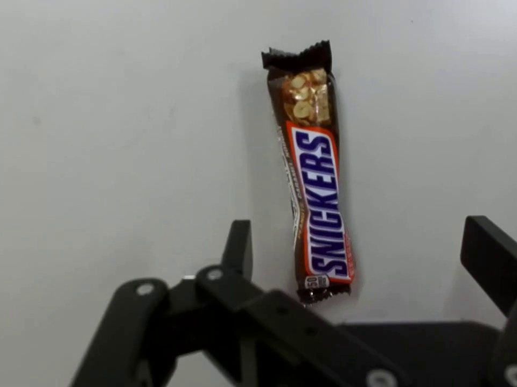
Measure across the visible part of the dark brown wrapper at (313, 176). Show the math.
Actual size ≈ 12.3 cm
Opposite edges: (296, 54), (331, 295)
Size in the image = sqrt((331 - 296)^2 + (295 - 54)^2) = 244 px
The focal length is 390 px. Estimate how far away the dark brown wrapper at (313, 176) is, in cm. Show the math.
Depth = focal length * actual size / size in the image = 390 * 12.3 / 244 = 19.7 cm
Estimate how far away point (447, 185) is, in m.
0.22
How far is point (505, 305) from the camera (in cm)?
13.0
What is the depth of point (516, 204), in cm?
23.2
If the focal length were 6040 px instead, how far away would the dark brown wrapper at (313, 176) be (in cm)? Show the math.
Depth = focal length * actual size / size in the image = 6040 * 12.3 / 244 = 304.5 cm
